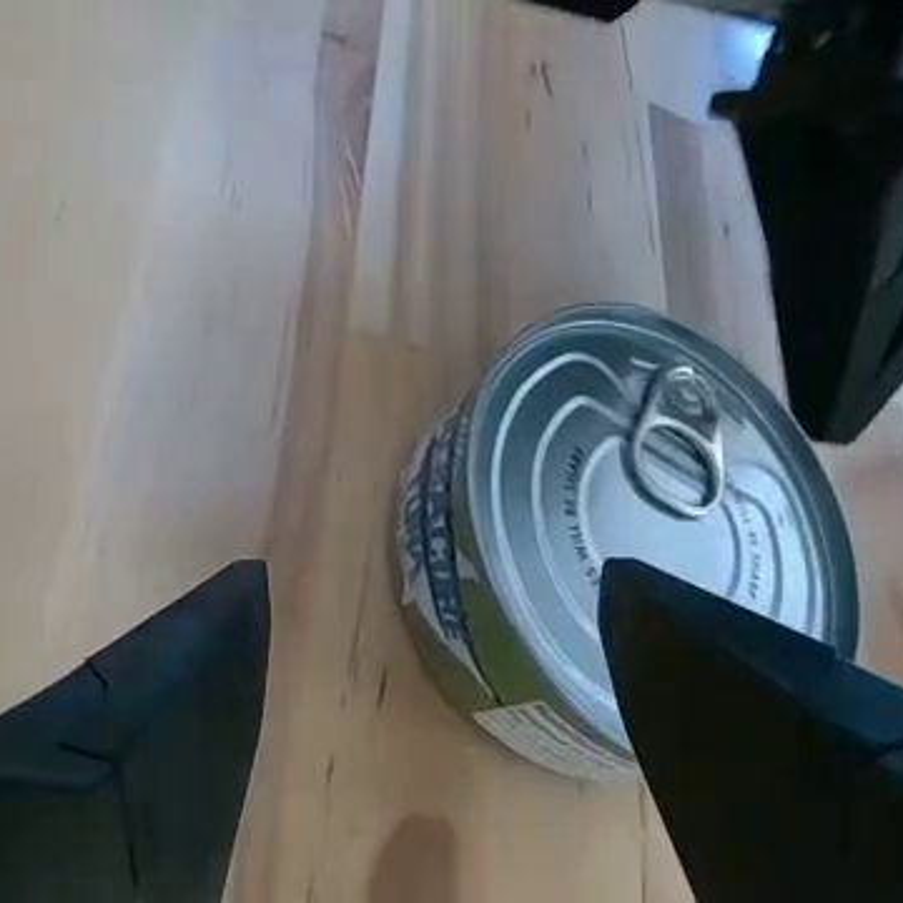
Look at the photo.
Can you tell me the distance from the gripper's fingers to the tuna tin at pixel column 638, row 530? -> 0.050 m
